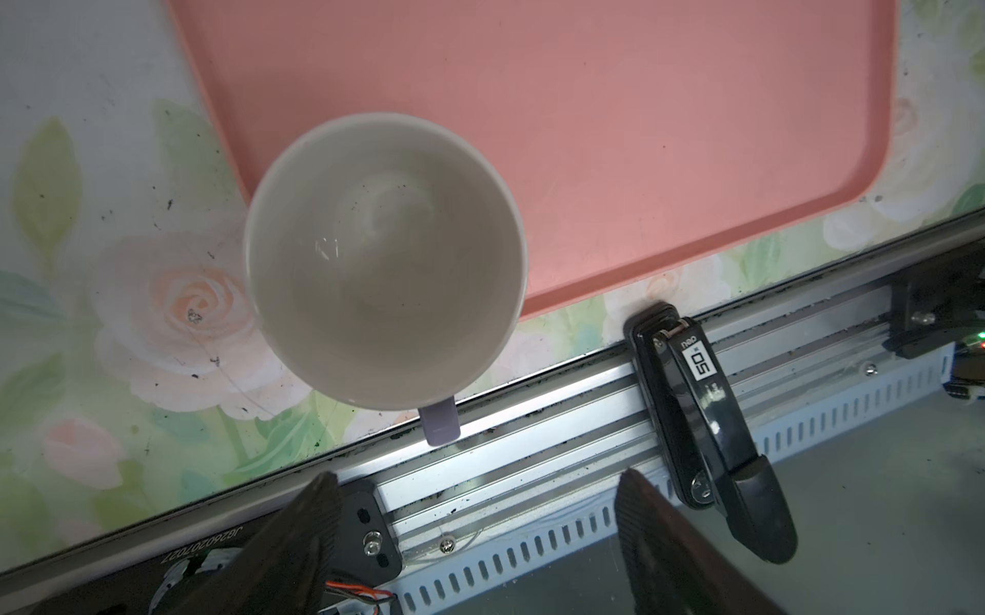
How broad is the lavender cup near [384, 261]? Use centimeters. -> about 8.4 cm
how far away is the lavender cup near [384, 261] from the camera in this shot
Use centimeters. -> about 18.5 cm
